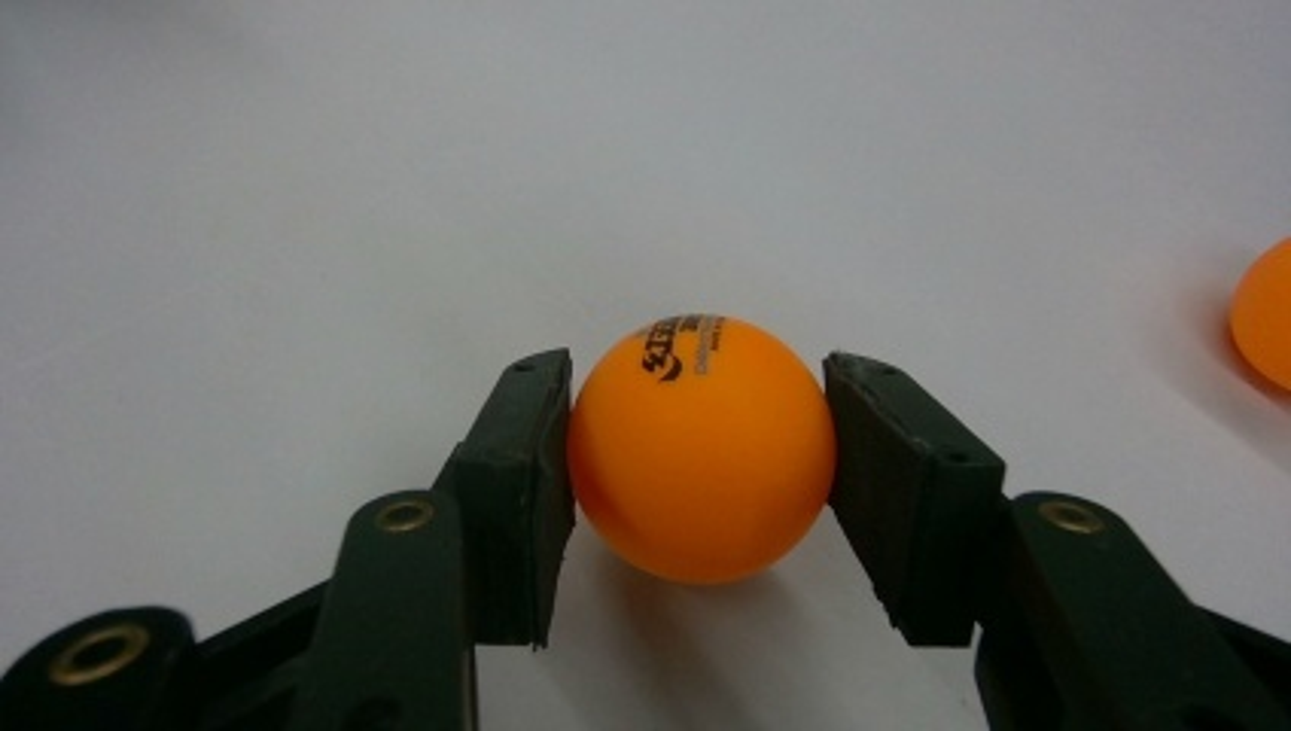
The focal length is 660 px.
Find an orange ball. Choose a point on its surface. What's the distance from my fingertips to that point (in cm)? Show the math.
Where the fingertips would meet: at (696, 415), depth: about 11.2 cm
Orange ball: at (701, 424), depth: about 7.0 cm
Ahead = object depth - fingertip depth = 7.0 - 11.2 = -4.2 cm
Right of the fingertips: about -0.3 cm
Down from the fingertips: about -0.2 cm
Distance = sqrt(ahead^2 + right^2 + down^2) = sqrt((-4.2)^2 + (-0.3)^2 + (-0.2)^2) = 4.2 cm
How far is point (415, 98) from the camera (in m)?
0.18
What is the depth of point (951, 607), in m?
0.07
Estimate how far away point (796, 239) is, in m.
0.16
